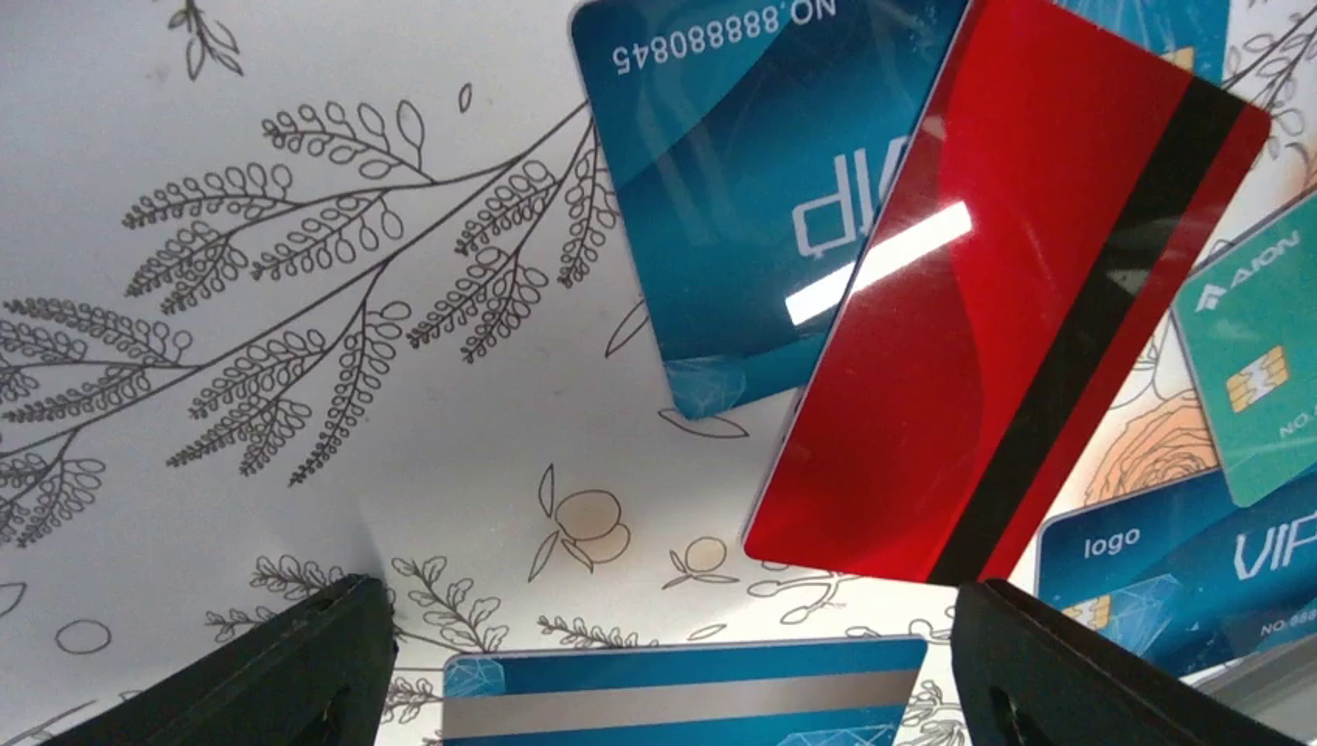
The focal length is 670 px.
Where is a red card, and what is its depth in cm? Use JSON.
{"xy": [1081, 156], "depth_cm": 9.2}
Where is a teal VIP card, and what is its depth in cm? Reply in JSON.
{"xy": [1246, 302], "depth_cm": 10.8}
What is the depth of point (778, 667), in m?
0.118
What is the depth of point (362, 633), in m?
0.091
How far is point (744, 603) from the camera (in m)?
0.111
